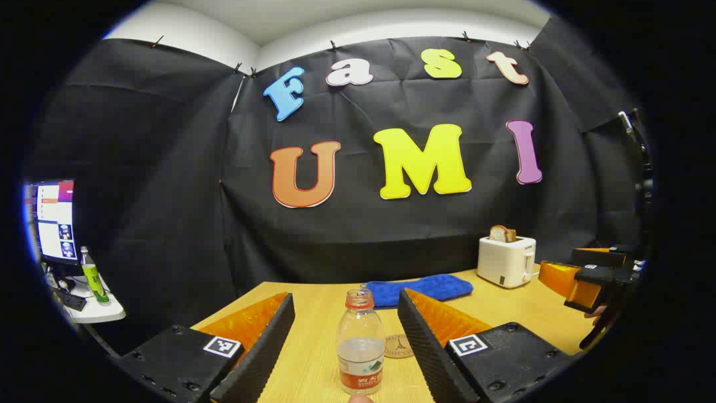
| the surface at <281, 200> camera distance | 74.3 centimeters |
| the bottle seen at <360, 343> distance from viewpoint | 16.1 centimeters |
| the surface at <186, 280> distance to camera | 52.0 centimeters |
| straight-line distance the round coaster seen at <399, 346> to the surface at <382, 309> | 17.9 centimeters |
